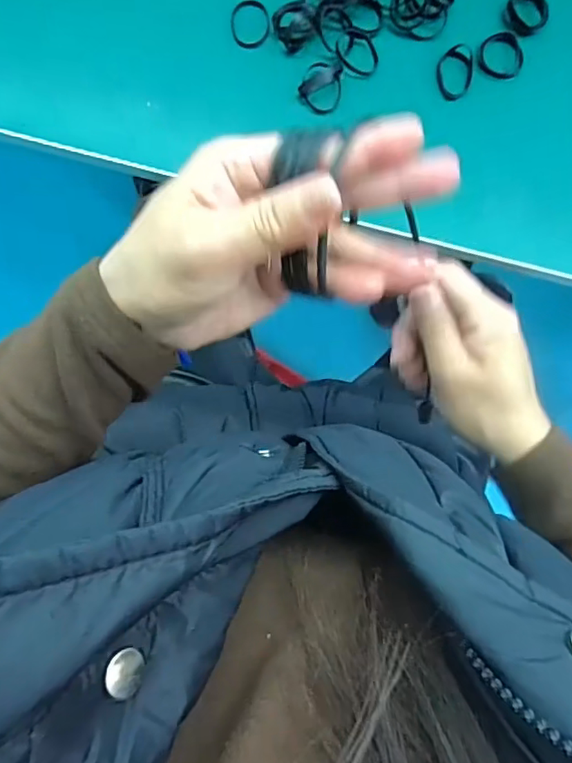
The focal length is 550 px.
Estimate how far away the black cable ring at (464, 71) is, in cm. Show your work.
Edge pixels: (456, 44), (452, 102)
Real size ≈ 3.6 cm
Size in pixels = √((456 − 452)² + (102 − 44)²) = 58 px
Distance = focal length × real size ÷ size in pixels = 550 × 3.6 ÷ 58 = 34.1 cm
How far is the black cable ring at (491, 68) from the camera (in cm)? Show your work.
Edge pixels: (501, 31), (501, 80)
Real size ≈ 3.1 cm
Size in pixels = 80 − 31 = 49 px
Distance = focal length × real size ÷ size in pixels = 550 × 3.1 ÷ 49 = 34.8 cm
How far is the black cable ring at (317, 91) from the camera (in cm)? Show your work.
Edge pixels: (320, 61), (320, 115)
Real size ≈ 3.3 cm
Size in pixels = 115 − 61 = 54 px
Distance = focal length × real size ÷ size in pixels = 550 × 3.3 ÷ 54 = 33.6 cm
